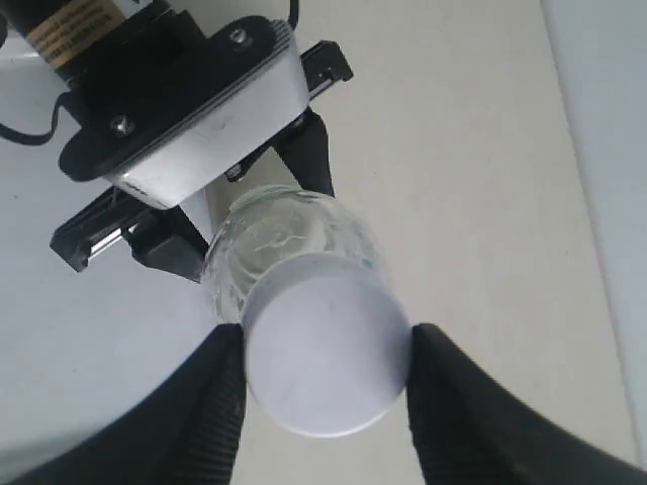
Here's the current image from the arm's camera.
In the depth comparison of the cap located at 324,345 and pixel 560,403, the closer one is the cap located at 324,345.
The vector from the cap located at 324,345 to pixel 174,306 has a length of 0.24 meters.
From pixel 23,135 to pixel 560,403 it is 0.44 meters.
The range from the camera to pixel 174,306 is 0.32 meters.
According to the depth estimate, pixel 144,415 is 0.08 meters from the camera.
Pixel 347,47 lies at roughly 0.37 meters from the camera.
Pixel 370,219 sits 0.37 meters from the camera.
